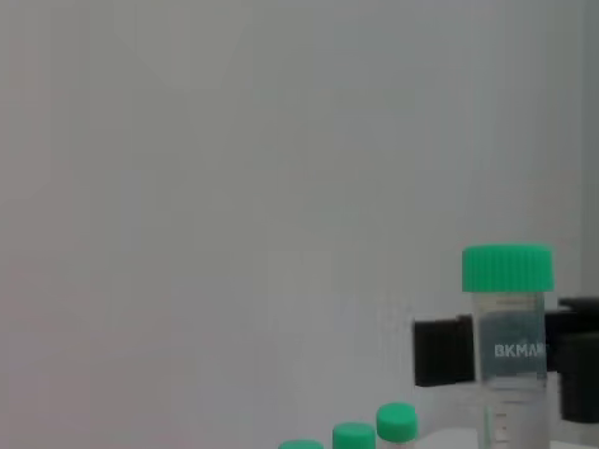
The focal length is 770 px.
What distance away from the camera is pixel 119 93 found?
490mm

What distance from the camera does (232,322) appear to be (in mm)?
560

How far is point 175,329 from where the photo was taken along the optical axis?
0.521 metres

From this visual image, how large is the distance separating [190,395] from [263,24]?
27.7cm

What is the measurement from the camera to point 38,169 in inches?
17.65

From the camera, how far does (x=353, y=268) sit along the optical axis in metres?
0.669

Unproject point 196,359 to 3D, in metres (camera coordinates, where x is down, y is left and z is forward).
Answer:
(0.093, 0.071, 0.534)

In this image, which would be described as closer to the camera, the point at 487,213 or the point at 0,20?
the point at 0,20

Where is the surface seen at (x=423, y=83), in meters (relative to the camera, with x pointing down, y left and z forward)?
(-0.138, -0.120, 0.752)

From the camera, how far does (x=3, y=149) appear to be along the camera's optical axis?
0.433m

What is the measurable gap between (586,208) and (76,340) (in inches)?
30.31

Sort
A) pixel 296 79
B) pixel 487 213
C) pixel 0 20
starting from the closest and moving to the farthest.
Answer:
pixel 0 20
pixel 296 79
pixel 487 213

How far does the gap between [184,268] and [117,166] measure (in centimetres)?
8.4

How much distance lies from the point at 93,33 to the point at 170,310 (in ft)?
0.596

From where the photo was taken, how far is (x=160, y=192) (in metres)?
0.513

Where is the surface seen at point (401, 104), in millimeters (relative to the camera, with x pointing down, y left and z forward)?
(-113, -96, 725)

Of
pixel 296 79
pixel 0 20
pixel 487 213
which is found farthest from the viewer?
pixel 487 213

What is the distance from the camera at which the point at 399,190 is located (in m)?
0.721

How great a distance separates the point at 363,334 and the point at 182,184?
240mm

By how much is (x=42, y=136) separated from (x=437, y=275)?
1.443 ft

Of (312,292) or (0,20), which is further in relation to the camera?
(312,292)

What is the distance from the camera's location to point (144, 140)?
50.3cm
